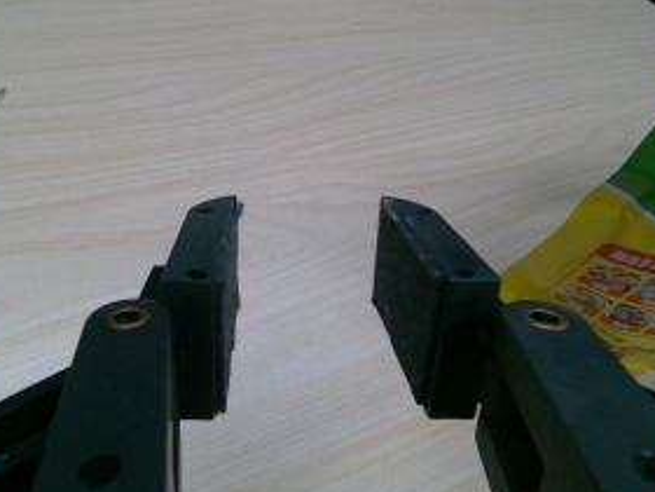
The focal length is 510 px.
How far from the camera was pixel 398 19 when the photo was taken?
17.55 inches

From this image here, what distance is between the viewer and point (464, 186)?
1.040 ft

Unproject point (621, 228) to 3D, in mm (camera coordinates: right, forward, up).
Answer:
(107, 197, 6)

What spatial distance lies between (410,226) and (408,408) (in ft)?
0.447

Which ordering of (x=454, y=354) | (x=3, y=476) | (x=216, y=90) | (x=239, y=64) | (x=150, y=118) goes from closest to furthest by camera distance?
(x=3, y=476) → (x=454, y=354) → (x=150, y=118) → (x=216, y=90) → (x=239, y=64)

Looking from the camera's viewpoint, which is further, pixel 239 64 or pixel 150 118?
pixel 239 64

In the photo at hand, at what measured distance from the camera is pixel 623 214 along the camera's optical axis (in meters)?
0.195

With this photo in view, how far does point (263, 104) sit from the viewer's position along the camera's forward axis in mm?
322

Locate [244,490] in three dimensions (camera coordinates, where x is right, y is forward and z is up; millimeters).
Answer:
(-29, 176, -86)

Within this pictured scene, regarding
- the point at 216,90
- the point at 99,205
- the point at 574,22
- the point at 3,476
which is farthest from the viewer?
the point at 574,22

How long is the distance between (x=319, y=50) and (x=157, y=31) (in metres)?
0.118

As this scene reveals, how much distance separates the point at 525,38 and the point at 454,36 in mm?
74

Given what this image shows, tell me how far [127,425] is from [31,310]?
17.4 centimetres

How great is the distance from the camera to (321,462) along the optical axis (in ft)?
0.623

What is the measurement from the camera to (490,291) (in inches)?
3.18

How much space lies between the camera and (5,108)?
264 millimetres

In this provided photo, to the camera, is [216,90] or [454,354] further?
[216,90]

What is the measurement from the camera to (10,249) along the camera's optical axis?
0.210 metres

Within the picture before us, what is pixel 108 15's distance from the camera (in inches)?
13.60

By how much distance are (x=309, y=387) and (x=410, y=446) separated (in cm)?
4.5

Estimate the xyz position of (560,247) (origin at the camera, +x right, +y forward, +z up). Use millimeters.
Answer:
(92, 212, 0)

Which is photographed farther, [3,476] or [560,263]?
[560,263]

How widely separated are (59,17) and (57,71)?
0.212 ft
